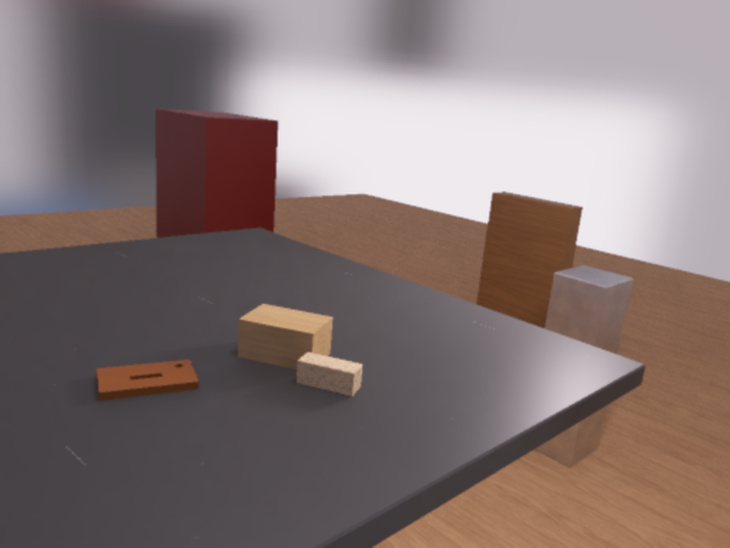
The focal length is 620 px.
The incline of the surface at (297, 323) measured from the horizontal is 1 degree.
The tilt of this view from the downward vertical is 74 degrees.
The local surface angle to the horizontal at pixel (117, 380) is 0 degrees.
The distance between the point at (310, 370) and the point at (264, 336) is 77mm.
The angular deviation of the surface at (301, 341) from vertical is 0 degrees.
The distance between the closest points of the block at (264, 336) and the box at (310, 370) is 6mm.
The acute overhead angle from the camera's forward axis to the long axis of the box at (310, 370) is 72 degrees.
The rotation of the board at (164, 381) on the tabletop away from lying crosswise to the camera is 25 degrees.
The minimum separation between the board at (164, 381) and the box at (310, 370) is 99mm.
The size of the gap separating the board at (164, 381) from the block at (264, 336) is 58mm.
